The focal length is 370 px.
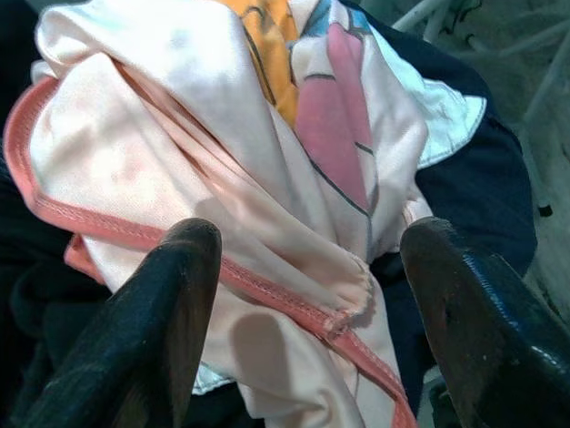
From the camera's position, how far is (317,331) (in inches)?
5.75

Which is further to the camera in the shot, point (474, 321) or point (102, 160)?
point (102, 160)

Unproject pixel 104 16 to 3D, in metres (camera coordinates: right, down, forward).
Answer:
(-0.077, -0.084, 0.156)

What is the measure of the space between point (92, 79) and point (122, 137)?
30 mm

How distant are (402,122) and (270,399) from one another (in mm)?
137

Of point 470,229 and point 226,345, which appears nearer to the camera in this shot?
point 226,345

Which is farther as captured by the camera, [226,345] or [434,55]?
[434,55]

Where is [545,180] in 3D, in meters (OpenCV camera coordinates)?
(0.729, -0.093, 1.013)

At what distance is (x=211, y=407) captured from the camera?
14.3 cm

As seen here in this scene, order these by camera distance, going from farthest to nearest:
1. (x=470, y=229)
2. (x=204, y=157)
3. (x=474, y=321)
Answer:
(x=470, y=229) → (x=204, y=157) → (x=474, y=321)

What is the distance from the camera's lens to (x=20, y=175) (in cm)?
13.9

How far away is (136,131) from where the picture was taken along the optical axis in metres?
0.134

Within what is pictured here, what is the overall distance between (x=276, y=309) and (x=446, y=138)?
14.1 cm

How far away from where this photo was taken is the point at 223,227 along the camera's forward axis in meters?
0.132

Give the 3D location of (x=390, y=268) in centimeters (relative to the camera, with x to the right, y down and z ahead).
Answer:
(5.6, 2.9, 19.4)

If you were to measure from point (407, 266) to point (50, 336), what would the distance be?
136 mm

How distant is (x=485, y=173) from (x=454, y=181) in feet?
0.064

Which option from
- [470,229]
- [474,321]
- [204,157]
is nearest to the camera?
[474,321]

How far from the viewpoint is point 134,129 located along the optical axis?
134 mm

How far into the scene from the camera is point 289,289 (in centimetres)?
13.9

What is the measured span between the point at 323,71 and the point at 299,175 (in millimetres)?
54

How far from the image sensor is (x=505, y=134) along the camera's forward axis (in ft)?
0.711

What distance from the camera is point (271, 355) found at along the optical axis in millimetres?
143
